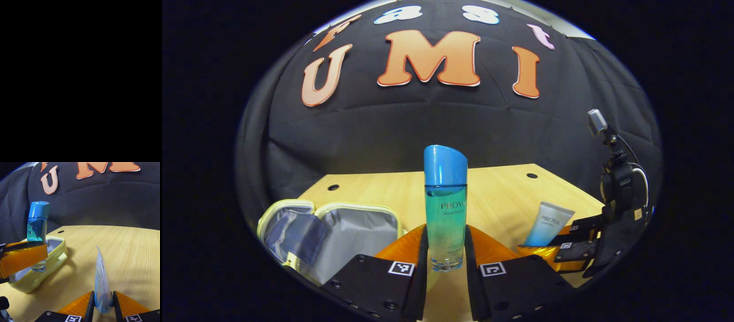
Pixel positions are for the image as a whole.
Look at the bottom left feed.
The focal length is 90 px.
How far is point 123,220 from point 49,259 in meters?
0.440

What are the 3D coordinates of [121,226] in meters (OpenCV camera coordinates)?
(0.241, -0.113, 0.504)

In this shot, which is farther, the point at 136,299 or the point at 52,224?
the point at 52,224

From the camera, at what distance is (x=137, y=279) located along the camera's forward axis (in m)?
0.180

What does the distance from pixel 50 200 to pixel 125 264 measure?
0.754 meters

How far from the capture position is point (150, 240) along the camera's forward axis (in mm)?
312

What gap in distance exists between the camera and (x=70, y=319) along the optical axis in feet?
0.183

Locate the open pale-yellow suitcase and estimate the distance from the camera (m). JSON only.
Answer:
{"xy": [48, 272], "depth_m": 0.271}

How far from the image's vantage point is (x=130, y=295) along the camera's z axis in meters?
0.151

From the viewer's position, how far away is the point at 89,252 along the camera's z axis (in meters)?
0.351

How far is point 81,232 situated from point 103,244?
213mm

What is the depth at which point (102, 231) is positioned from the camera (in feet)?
1.652

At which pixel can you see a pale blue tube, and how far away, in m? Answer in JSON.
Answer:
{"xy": [101, 279], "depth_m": 0.098}

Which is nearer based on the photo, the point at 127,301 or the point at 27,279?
the point at 127,301

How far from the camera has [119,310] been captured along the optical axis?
0.067 m

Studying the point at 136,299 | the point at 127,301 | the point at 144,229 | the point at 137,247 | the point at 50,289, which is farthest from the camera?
the point at 144,229

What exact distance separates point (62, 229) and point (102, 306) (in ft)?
2.336

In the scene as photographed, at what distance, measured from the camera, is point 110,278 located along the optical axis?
0.704ft

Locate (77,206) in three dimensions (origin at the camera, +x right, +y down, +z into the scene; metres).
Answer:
(-0.028, -0.273, 0.581)
